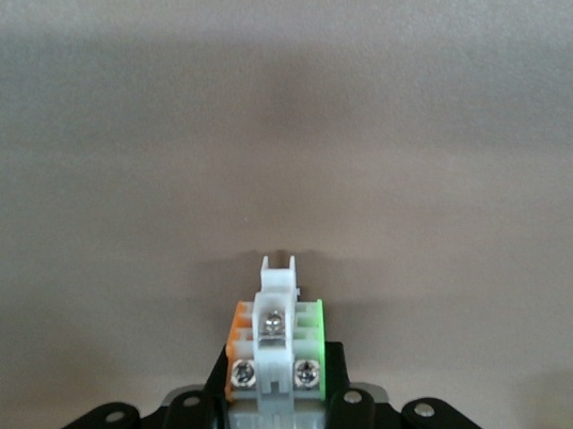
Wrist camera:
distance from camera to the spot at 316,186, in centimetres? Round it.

Depth: 14 centimetres.

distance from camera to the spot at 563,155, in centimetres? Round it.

Depth: 13 centimetres.

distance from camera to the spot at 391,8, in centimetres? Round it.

Depth: 11 centimetres.

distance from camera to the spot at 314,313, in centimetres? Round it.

Depth: 14 centimetres.

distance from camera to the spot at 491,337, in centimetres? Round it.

Depth: 16 centimetres.

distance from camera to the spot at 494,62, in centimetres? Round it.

Depth: 12 centimetres.

